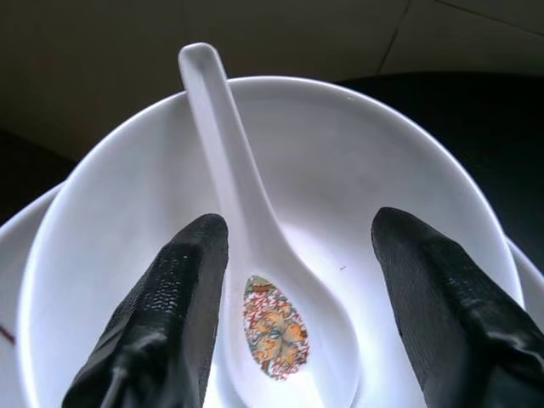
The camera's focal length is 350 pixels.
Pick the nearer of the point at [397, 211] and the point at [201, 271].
The point at [201, 271] is the nearer one.
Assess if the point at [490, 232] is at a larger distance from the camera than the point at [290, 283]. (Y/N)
N
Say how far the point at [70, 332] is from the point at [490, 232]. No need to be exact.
Somewhere around 6 inches.
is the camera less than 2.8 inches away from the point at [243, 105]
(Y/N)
N
